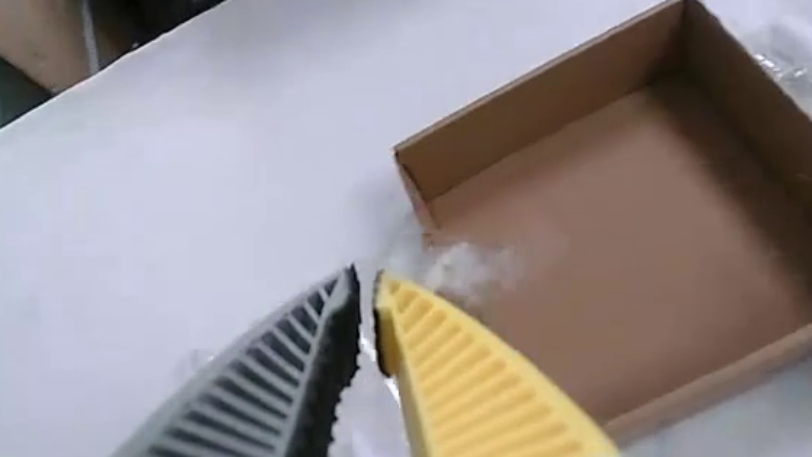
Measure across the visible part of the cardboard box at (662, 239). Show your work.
Physical size ≈ 14.9 cm
Edges: (565, 55), (740, 388)
Size in pixels = √((740 - 565)² + (388 - 55)²) = 376 px
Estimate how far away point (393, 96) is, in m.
0.394
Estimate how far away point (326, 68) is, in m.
0.411
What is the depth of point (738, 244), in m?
0.295
